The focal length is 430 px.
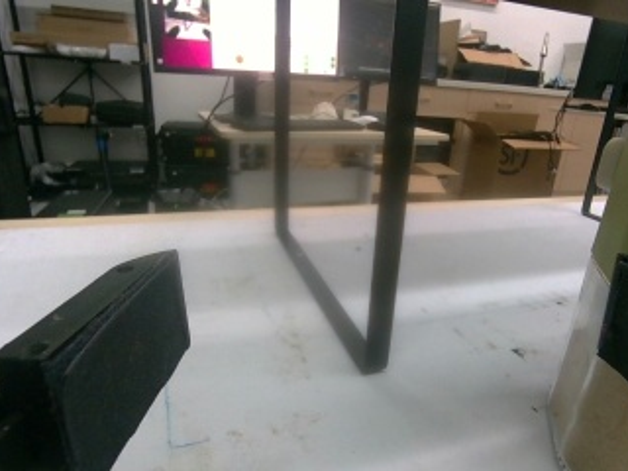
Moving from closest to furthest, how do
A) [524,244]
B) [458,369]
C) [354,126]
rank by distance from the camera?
1. [458,369]
2. [524,244]
3. [354,126]

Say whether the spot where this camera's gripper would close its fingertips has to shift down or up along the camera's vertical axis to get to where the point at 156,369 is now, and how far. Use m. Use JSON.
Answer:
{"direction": "down", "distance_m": 0.019}

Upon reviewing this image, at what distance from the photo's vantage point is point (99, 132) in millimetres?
2549

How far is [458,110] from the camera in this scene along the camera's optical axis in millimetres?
2675

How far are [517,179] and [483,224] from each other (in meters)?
2.432

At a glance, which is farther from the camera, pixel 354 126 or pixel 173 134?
pixel 173 134

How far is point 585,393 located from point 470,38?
325.7 cm

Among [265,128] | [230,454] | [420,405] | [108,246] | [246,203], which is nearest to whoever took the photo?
[230,454]

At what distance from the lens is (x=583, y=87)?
1.853 meters

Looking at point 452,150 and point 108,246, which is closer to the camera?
point 108,246

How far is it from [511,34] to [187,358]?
3.391 metres

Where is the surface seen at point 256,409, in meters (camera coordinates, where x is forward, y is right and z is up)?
(0.173, -0.023, -0.070)

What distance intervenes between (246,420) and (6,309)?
0.157 m

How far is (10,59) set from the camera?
8.822ft

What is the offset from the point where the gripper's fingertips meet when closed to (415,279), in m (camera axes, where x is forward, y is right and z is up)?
(0.181, 0.051, -0.024)

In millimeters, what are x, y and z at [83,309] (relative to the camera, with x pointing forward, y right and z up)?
(68, -35, -11)

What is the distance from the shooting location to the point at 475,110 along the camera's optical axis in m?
2.690

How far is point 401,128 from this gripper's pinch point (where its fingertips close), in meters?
0.064

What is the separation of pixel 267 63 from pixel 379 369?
54.70 inches

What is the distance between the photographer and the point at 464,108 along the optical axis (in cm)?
267.7

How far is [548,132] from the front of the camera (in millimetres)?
2664

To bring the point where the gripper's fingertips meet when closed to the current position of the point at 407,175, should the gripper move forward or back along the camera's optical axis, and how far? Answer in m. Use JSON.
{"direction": "forward", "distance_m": 0.050}

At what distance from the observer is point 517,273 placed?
1.012ft

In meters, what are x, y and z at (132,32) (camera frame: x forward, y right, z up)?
(2.570, -1.061, 1.196)

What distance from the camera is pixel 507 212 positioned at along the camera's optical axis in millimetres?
458

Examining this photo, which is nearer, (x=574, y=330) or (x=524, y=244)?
(x=574, y=330)

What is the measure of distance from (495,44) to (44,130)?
3039 millimetres
